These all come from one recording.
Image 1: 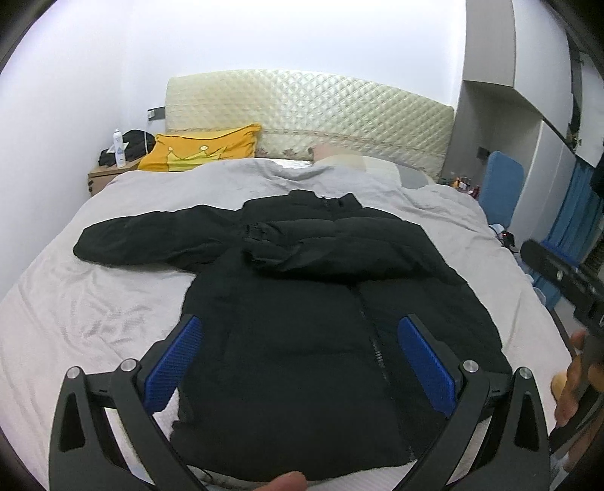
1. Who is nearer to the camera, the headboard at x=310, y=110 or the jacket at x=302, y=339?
the jacket
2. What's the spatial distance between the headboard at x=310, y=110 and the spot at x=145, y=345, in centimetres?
120.3 cm
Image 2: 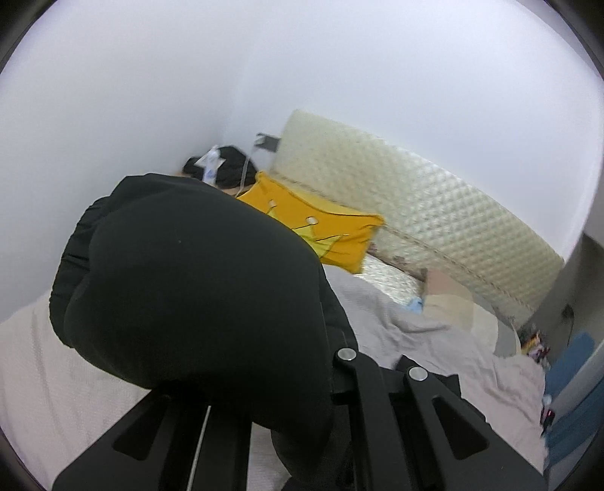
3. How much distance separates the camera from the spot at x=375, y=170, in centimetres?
92.4 cm
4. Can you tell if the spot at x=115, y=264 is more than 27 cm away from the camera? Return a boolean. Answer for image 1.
true
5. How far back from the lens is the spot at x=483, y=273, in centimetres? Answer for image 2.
84.6 cm
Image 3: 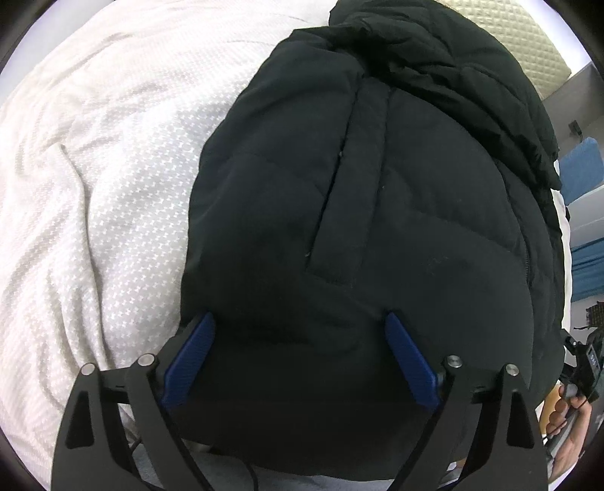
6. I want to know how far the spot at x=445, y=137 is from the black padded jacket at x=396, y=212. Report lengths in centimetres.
10.9 cm
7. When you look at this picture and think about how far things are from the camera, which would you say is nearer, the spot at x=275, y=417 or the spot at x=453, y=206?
the spot at x=275, y=417
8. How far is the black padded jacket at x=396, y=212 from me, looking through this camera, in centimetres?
12.9 cm
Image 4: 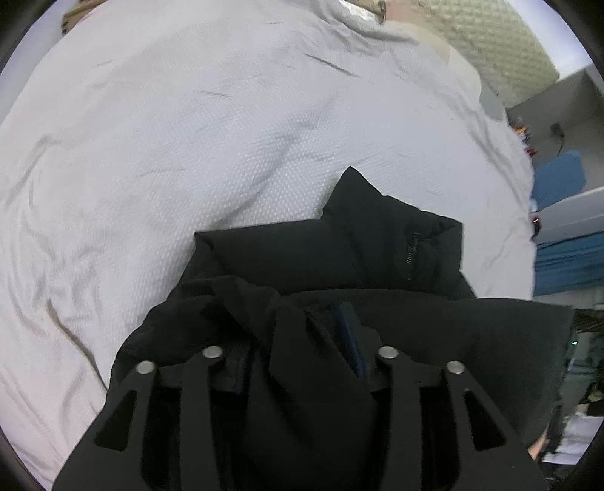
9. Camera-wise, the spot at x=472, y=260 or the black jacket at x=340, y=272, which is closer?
the black jacket at x=340, y=272
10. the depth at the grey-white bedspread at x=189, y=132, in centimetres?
23.3 cm
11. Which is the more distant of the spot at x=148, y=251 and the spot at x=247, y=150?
the spot at x=247, y=150
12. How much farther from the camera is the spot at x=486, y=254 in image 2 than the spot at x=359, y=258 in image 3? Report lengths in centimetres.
70.6 cm
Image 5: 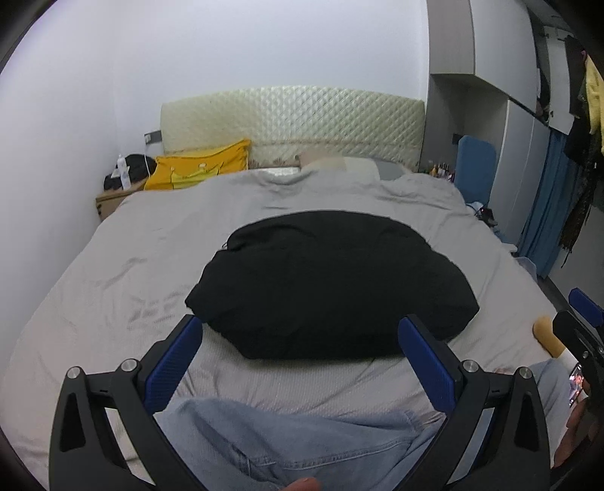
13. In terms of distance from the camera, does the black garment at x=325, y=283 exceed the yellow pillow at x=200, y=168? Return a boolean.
false
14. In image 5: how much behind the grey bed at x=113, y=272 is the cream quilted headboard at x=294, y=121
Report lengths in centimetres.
67.8 cm
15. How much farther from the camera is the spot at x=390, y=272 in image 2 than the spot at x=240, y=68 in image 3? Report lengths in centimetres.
77.7 cm
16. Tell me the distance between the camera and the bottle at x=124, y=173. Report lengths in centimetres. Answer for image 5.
99.0 cm
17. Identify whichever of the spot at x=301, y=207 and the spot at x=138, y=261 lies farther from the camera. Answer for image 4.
the spot at x=301, y=207
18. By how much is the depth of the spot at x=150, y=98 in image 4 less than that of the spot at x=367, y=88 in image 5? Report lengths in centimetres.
93.1 cm
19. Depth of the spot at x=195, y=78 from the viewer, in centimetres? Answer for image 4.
23.6 cm
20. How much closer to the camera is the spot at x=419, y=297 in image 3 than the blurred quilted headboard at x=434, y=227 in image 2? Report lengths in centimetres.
78.5 cm
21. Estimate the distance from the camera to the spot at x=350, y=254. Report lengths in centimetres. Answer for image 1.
41.6 cm
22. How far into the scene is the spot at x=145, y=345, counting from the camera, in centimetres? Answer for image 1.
29.6 cm
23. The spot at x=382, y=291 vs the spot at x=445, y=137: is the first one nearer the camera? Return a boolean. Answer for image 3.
true
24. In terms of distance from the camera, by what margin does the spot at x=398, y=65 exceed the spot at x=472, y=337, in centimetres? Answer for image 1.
62.9 cm
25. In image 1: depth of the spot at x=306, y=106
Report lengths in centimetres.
104.3 cm
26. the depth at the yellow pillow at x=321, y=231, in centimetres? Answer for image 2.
89.2 cm
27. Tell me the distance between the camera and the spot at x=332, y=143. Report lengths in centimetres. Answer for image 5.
127.4 cm
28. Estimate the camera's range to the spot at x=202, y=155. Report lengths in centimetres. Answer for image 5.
115.3 cm
